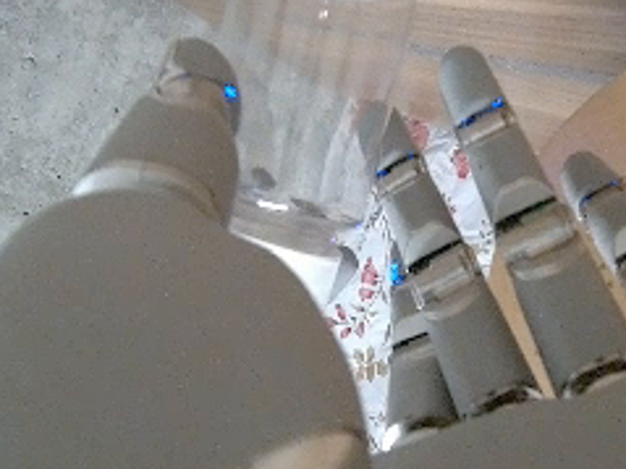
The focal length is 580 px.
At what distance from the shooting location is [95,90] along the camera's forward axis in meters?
0.796

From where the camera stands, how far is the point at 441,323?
4.77 inches

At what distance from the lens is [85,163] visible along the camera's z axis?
2.665 feet

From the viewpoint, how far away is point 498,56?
1.258 ft

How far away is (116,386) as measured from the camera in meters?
0.051

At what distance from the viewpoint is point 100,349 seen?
5.4cm
